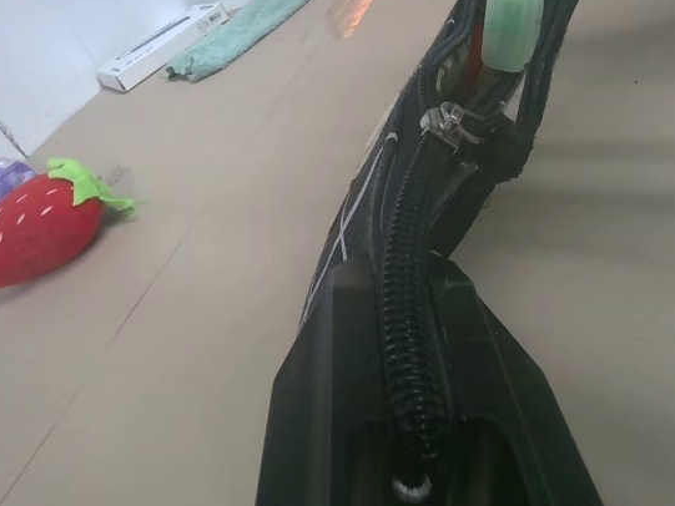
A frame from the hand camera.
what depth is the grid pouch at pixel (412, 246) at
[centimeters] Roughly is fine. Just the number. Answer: 7
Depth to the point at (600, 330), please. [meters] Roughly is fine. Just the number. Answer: 0.16
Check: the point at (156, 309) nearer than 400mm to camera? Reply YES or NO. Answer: YES
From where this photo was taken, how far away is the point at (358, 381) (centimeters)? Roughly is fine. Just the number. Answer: 6
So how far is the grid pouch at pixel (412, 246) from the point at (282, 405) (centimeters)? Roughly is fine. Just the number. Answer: 3
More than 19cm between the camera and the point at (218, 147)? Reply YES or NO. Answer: YES
